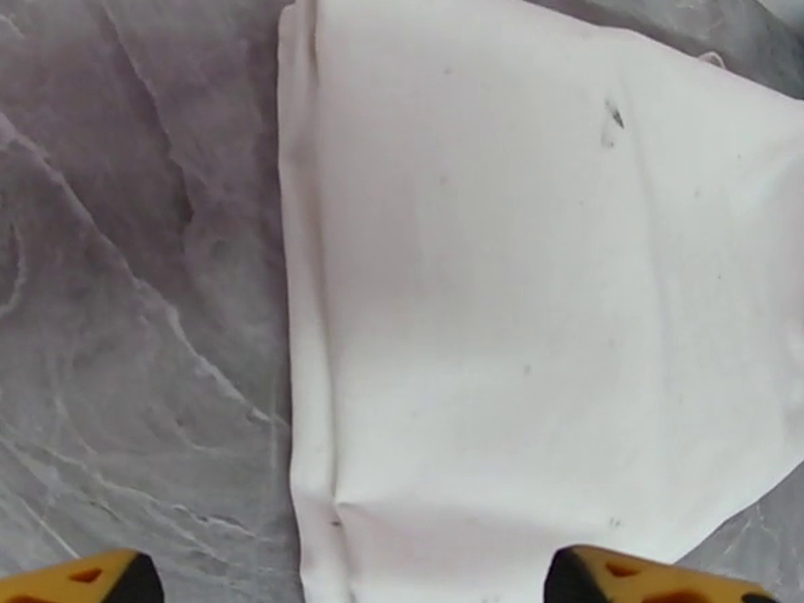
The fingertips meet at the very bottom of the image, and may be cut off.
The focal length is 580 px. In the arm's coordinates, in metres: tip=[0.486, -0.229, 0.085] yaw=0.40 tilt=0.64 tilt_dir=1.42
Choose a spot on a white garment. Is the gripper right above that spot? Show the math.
White garment: pixel (554, 224)
Where the gripper would land: (265, 476)
Error right in the image ≈ 0.076 m
Error up in the image ≈ 0.073 m
Image right, in the arm's axes = (cos(yaw), sin(yaw)) = (cos(0.40), sin(0.40)) = (0.921, 0.389)
Image up, in the arm's axes = (-sin(yaw), cos(yaw)) = (-0.389, 0.921)
Move = error right * image right + error up * image up = 0.076 * (0.921, 0.389) + 0.073 * (-0.389, 0.921) = (0.042, 0.097) m
Goal = tip + move = (0.486, -0.229) + (0.042, 0.097) = (0.528, -0.132) m
Distance to move = sqrt(0.042^2 + 0.097^2) = 0.106 m
Lined up (within 0.02 m)? 0.106 >= 0.02, so no
